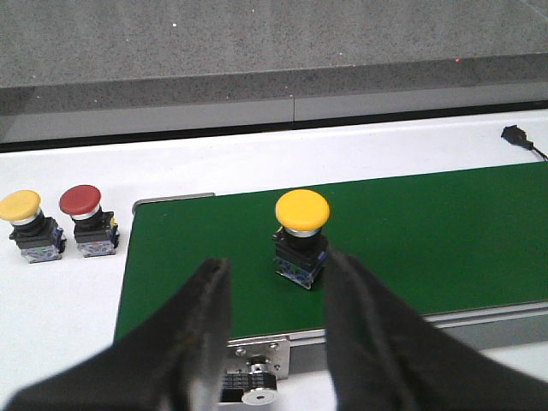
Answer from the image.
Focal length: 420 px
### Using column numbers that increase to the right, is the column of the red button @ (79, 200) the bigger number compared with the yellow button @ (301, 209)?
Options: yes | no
no

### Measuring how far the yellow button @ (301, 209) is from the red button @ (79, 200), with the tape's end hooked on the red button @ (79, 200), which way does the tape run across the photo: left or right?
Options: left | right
right

